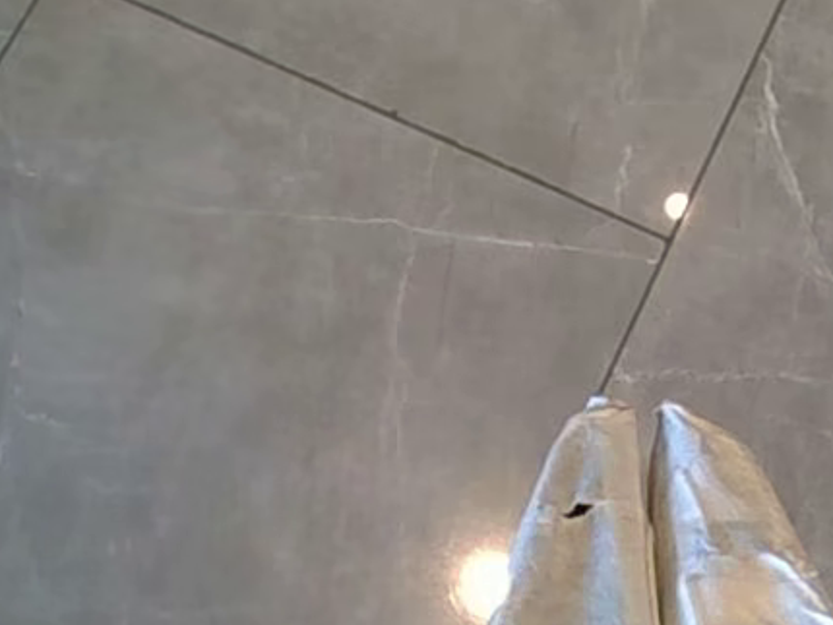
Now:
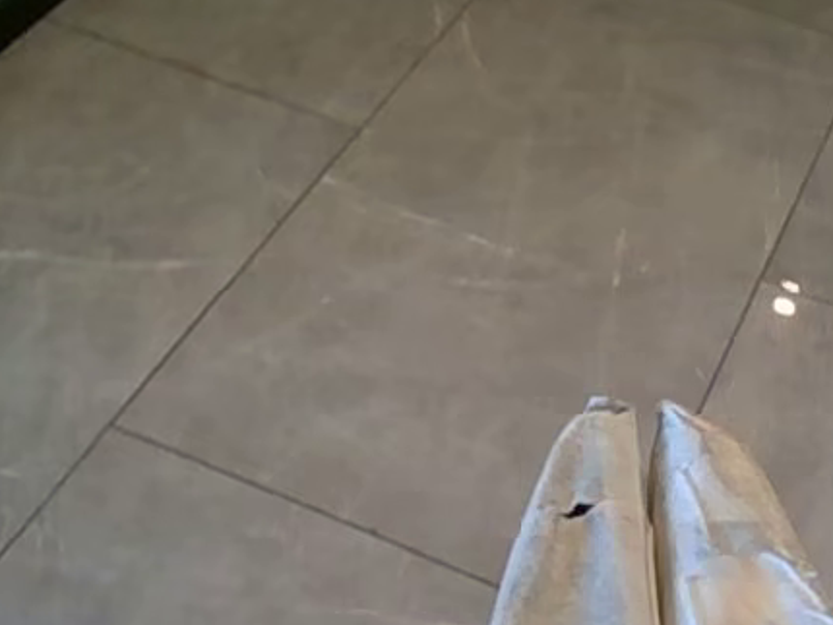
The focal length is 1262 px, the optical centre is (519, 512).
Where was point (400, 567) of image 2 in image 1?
[428, 163]
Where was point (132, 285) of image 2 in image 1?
out of view
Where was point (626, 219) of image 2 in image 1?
out of view
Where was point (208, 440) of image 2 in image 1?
out of view
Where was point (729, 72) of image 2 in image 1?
out of view
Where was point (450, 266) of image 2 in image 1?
out of view
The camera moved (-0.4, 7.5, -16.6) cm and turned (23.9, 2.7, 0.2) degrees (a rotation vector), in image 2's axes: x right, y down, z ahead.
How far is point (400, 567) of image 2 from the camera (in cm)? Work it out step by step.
Match in image 1: (428, 163)
Lens distortion: small
Corrected for the turn = (428, 163) rotated by (-23.9, -2.7, -0.2) degrees = (370, 699)
Disparity in y = 699 - 567 = 132 px
Pixels from centre = 699 - 512 = 187 px
Depth = (focal length × move down - pixels from centre × move ahead) / disparity = (1262 × 7.5 - 187 × (-16.6)) / 132 = (9465 - (-3104.2)) / 132 = 12569.2 / 132 = 95.2 cm
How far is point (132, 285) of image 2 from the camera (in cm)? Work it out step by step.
Match in image 1: out of view, so can't triangulate
Estimated depth ≈ 110.5 cm
